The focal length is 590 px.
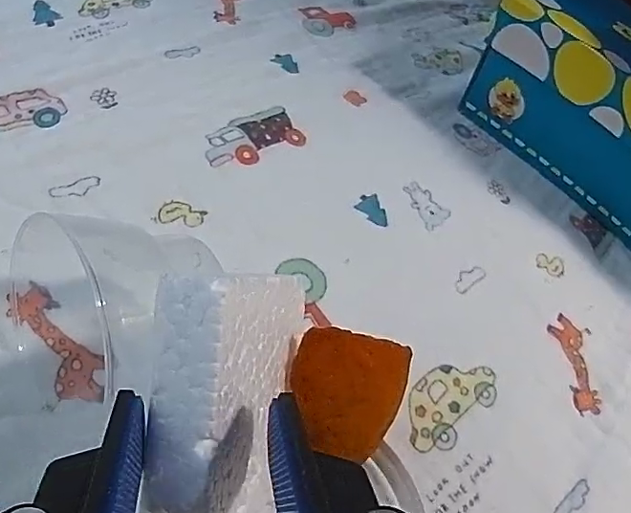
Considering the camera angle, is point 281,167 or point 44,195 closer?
point 44,195

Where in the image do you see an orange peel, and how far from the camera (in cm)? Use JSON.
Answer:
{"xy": [347, 390], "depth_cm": 15.5}

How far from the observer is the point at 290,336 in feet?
0.499

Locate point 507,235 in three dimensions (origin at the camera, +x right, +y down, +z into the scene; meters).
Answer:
(0.098, -0.010, 0.288)

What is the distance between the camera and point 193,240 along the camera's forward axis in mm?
225

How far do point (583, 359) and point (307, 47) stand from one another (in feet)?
0.763

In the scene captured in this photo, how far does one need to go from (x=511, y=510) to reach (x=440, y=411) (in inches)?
1.86

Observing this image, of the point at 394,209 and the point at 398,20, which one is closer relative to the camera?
the point at 394,209

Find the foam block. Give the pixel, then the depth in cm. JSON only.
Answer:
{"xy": [230, 351], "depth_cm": 12.0}

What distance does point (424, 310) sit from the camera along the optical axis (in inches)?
9.46

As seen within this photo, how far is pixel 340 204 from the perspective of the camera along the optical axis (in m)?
0.264

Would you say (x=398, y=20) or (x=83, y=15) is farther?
(x=398, y=20)

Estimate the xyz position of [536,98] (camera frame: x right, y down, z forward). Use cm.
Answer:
(12.8, -8.8, 31.0)

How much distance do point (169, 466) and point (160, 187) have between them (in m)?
0.148

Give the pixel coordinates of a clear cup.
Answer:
(78, 302)

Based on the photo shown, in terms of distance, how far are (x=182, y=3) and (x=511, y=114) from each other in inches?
8.27

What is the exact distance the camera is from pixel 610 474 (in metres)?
0.216

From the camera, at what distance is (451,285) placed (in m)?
0.254

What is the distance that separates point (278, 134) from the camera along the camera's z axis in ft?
0.916

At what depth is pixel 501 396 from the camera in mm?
225
